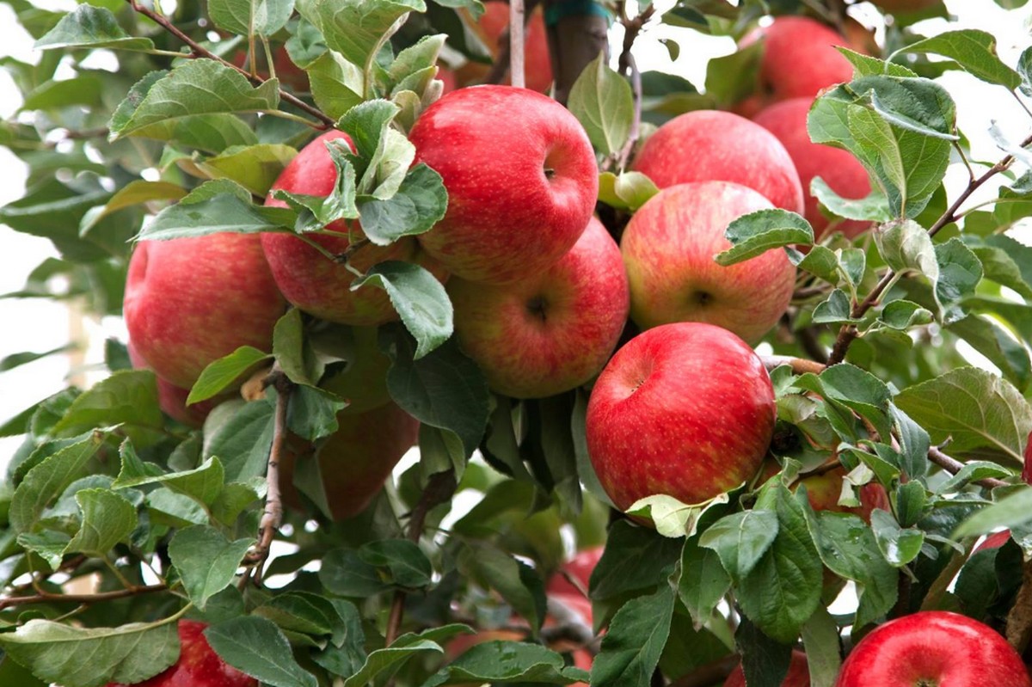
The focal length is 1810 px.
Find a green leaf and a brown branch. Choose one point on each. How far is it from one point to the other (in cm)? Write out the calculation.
Green leaf: at (191, 97), depth ≈ 75.7 cm
Brown branch: at (273, 473), depth ≈ 77.6 cm
Offset across the image ≈ 16.1 cm
Depth offset = 77.6 − 75.7 = 1.9 cm
Distance = √(offset across the image² + depth offset²) = √(16.1² + 1.9²) = 16.2 cm
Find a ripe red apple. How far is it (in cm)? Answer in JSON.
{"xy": [506, 180], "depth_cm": 75.0}
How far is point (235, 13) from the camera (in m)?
0.778
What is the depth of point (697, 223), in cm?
81.4
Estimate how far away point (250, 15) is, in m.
0.778
